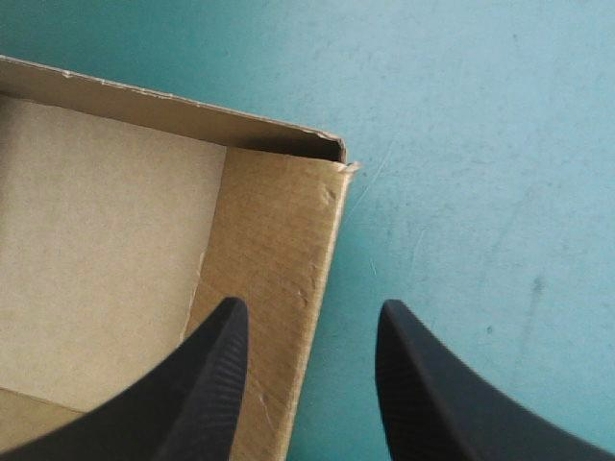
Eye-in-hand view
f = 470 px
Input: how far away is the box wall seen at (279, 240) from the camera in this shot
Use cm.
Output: That's 20.5 centimeters.
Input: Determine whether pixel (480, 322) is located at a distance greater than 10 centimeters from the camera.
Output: Yes
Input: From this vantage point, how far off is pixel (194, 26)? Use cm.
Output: The depth is 28.7 centimeters.
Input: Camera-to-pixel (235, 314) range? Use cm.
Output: Close to 10.6 centimeters.
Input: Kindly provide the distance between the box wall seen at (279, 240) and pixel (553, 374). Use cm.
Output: My estimate is 18.9 centimeters.
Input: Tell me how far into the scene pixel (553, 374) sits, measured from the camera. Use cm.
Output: 27.7 centimeters, roughly.
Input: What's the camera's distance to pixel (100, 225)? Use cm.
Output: 28.9 centimeters, roughly.
